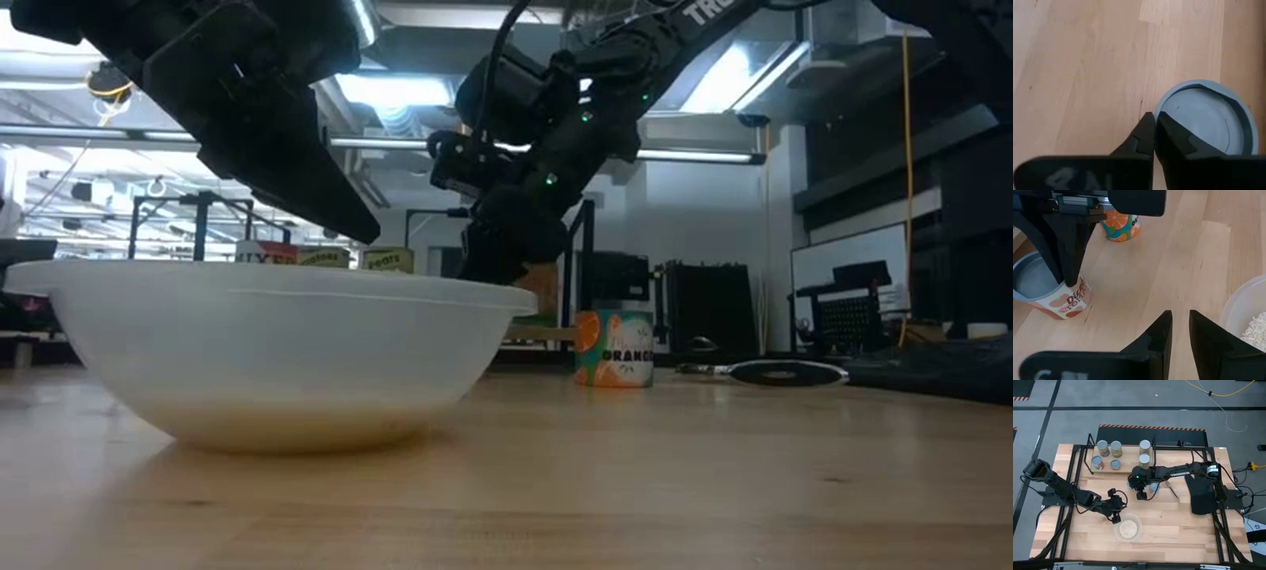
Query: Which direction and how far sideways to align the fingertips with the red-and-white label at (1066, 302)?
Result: left by 11.6 centimetres
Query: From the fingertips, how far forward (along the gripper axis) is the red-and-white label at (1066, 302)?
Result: 7.1 centimetres
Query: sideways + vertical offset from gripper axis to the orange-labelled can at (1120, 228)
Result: left by 7.4 centimetres, up by 5.0 centimetres
